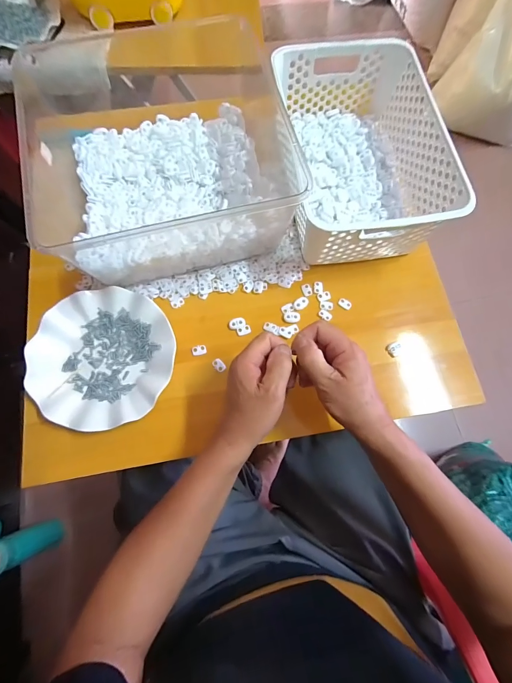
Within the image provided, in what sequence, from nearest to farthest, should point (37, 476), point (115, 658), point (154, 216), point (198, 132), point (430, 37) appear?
point (115, 658) → point (37, 476) → point (154, 216) → point (198, 132) → point (430, 37)

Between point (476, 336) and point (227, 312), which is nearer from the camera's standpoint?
point (227, 312)

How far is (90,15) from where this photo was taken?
586 mm

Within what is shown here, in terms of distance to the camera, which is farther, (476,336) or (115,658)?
(476,336)

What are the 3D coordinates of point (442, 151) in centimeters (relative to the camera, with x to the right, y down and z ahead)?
(24.2, -24.6, 41.4)

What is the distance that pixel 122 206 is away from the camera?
471 mm

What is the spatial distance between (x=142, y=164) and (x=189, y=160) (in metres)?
0.071

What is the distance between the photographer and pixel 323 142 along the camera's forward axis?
1.668 ft

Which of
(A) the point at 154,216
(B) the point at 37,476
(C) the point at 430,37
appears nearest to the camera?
(B) the point at 37,476

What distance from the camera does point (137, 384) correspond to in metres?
0.413

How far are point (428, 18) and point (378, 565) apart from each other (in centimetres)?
187.8

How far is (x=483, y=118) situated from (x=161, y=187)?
4.029 ft

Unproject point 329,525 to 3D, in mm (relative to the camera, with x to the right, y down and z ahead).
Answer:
(101, 252, 439)

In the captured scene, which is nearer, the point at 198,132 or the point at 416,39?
the point at 198,132

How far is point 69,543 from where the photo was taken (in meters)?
0.778

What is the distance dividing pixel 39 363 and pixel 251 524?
0.364 metres

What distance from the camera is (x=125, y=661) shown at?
0.915 ft

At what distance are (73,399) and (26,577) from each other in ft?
2.215

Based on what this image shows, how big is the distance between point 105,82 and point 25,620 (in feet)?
3.800

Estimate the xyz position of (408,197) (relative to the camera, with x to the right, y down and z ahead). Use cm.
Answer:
(23.4, -22.1, 48.9)

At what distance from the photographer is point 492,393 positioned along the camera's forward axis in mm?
1349

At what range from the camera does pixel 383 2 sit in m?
1.403

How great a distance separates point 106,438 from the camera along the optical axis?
0.397 meters
